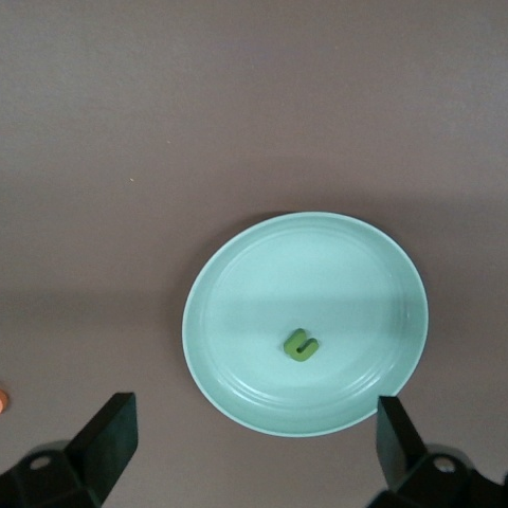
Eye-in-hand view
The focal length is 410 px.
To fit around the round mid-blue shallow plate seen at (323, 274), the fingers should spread 20 cm.
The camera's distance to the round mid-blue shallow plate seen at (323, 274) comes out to 34 cm.
